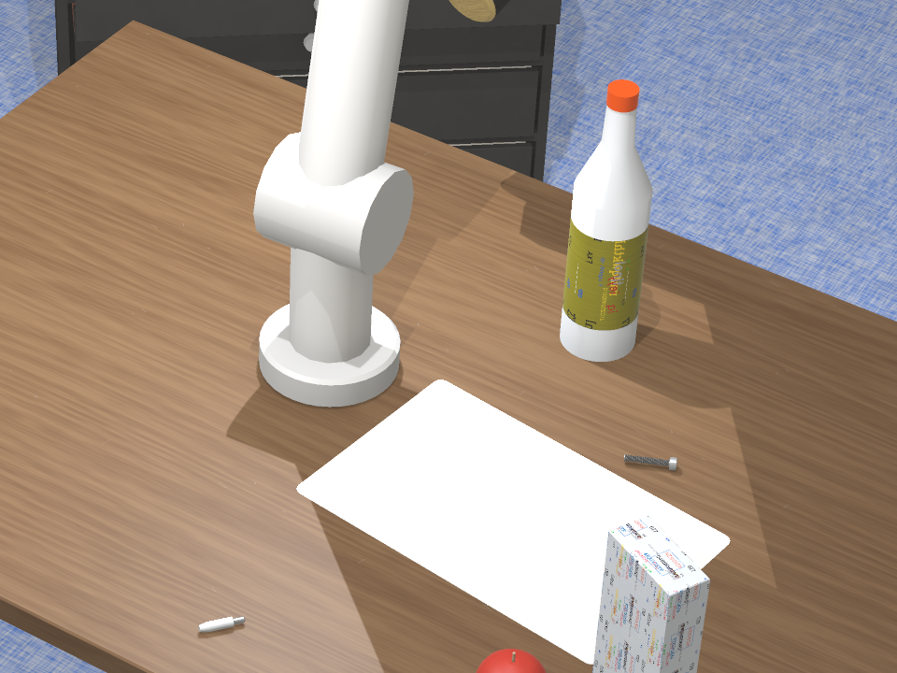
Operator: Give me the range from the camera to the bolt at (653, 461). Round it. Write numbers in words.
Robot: Two hundred seventy-five centimetres
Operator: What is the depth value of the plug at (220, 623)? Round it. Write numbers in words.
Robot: Two hundred fifty-five centimetres
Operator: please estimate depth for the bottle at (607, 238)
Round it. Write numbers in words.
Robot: Two hundred seventy-eight centimetres
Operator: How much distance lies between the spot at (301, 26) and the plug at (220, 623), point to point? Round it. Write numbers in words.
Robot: One hundred seventy-seven centimetres
